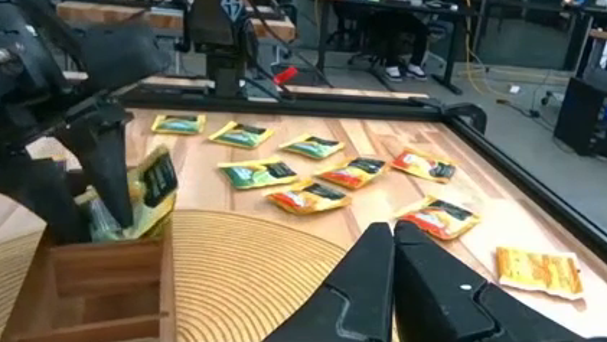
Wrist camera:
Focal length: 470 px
Prompt: Depth estimate for the spot at pixel (346,19), please. I need it in millimetres. Roughly is fine.
Response: 4165

Prompt: What's the range from the camera to the spot at pixel (596,205), in millimetres? Roughly is fine.
Response: 2363

Prompt: Checking: how far is the spot at pixel (248,230) from my camera right now, in millimetres? Roughly is fine.
Response: 432

Prompt: Camera distance of the spot at pixel (215,158), in millimetres? Roughly is fine.
Response: 580

Prompt: Kindly provide the distance between the spot at pixel (300,158) and the spot at pixel (535,62). I need it in millimetres. Roughly is fine.
Response: 4433

Prompt: What depth does the camera see the spot at pixel (300,158) at, in millimetres? Roughly is fine.
Response: 602

Prompt: Farther one, the spot at pixel (535,62) or the spot at pixel (18,149)?
Response: spot at pixel (535,62)

